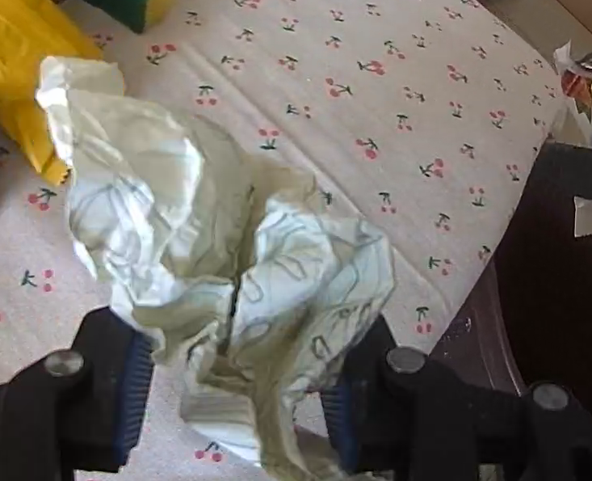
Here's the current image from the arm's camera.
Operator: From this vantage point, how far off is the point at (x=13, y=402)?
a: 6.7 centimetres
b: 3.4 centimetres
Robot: a
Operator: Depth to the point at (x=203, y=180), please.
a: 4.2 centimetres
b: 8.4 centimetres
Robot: b
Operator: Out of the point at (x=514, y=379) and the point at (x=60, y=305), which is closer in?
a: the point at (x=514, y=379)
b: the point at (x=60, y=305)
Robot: b
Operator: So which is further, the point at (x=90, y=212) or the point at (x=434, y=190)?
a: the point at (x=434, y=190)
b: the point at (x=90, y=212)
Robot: a
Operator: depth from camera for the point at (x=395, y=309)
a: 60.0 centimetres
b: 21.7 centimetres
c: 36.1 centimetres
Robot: b
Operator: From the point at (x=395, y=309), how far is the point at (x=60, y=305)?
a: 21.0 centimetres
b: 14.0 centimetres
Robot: b
